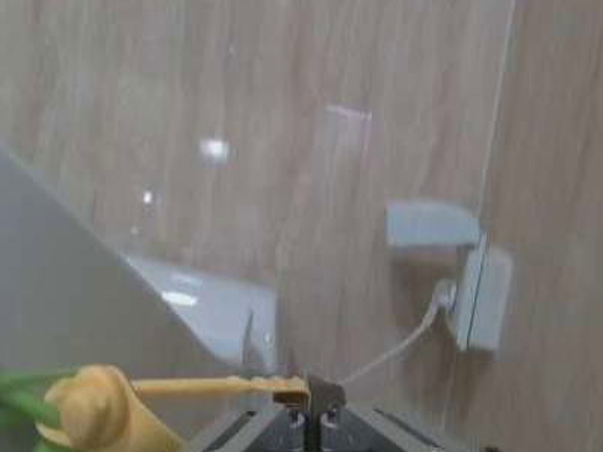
What's the camera depth reading for point [27, 67]?
=> Somewhere near 67.4cm.
What's the camera depth reading for point [225, 339]?
=> Close to 49.6cm.
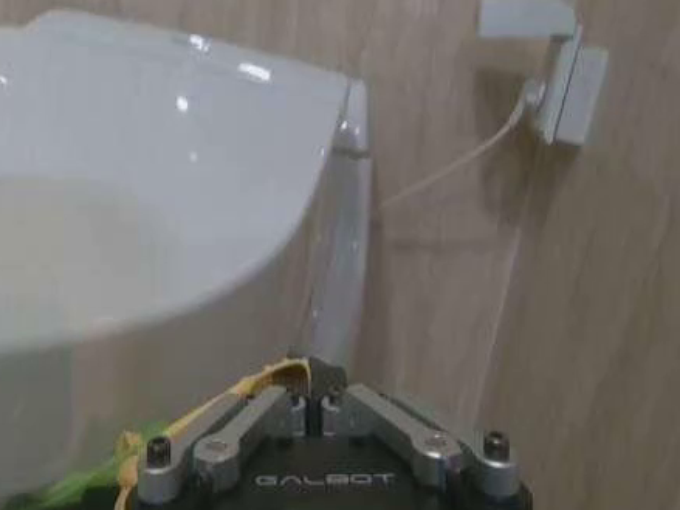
What's the camera depth reading for point [448, 343]?
=> Somewhere near 73.3cm.
What's the camera depth reading for point [580, 237]?
=> Close to 56.0cm.
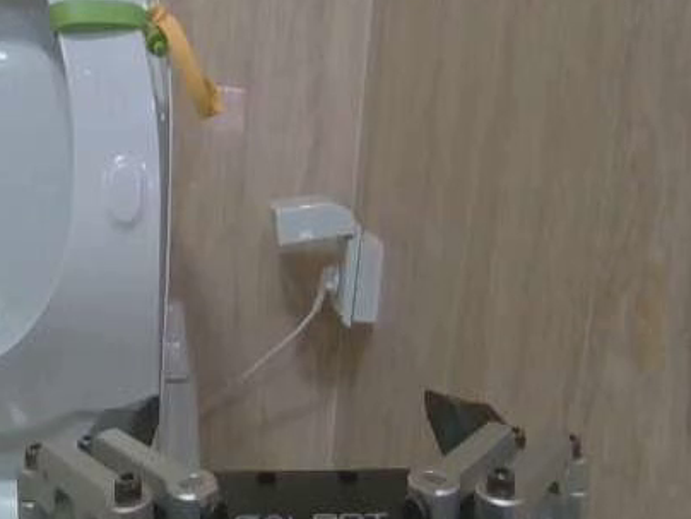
What's the camera depth reading for point [389, 127]?
=> Somewhere near 75.9cm.
What's the camera depth reading for point [493, 202]?
=> Close to 51.0cm.
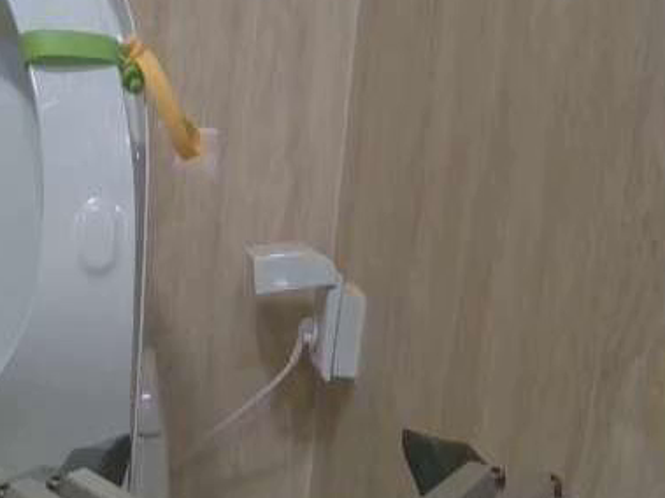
What's the camera depth reading for the small white wall socket at [346, 334]?
=> Somewhere near 73.0cm.
What's the camera depth reading for point [62, 165]?
=> Close to 42.9cm.
